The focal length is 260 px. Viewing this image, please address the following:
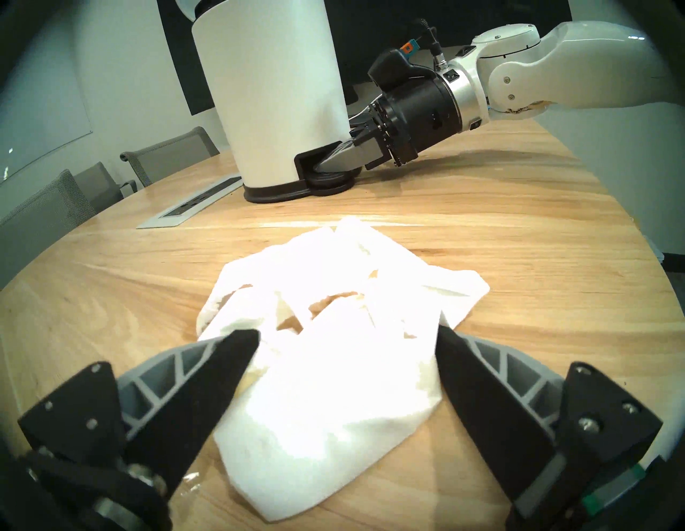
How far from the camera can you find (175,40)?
99.6cm

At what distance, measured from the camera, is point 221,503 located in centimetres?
7.5

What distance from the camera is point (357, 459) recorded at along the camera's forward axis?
0.075m

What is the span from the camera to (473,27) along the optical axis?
0.659 m

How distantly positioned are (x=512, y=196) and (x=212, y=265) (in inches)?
10.76

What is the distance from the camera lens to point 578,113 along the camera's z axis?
2.507ft

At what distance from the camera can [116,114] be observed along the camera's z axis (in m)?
1.561

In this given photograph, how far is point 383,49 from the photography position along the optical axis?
801mm

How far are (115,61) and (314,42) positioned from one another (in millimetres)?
2140

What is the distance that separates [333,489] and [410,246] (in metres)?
0.150

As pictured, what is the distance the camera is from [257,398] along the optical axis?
0.086 metres

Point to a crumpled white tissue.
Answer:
[333,352]

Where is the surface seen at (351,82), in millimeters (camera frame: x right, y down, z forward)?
(40, -669, 905)

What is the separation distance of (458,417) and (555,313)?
0.074 meters

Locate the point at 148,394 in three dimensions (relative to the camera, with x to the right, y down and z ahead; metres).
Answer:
(-0.051, 0.035, 0.060)

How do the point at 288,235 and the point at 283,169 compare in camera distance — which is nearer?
the point at 288,235

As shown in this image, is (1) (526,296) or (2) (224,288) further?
(2) (224,288)

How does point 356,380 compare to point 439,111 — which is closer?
point 356,380
